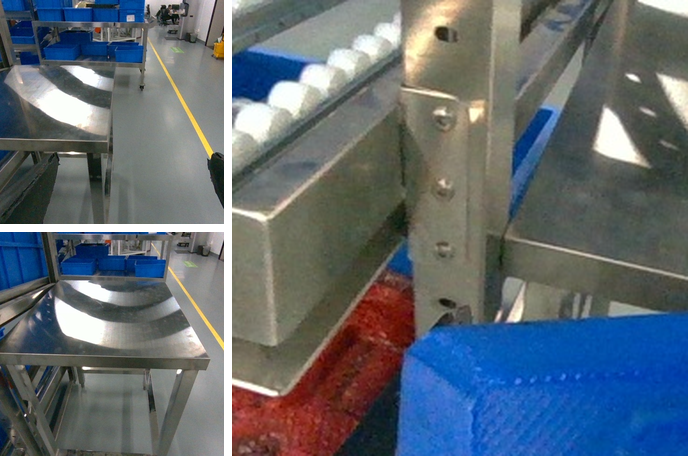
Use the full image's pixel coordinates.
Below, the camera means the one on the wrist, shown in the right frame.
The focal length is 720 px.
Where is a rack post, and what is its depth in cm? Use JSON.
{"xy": [454, 11], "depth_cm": 34.6}
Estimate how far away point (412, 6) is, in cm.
34.8
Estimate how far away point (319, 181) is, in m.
0.313
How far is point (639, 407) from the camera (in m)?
0.072
